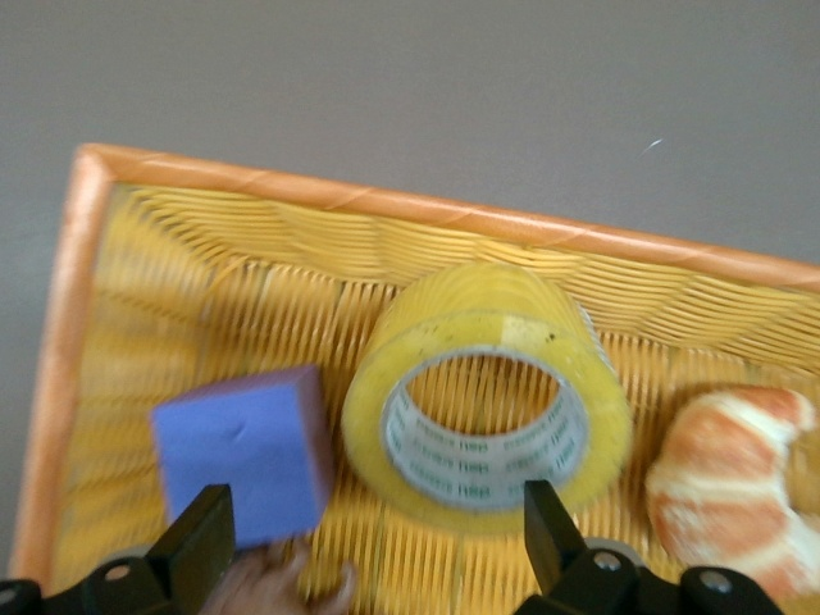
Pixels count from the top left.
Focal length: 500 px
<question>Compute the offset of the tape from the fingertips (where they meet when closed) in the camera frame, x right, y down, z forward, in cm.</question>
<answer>3.2, 1.8, 5.9</answer>
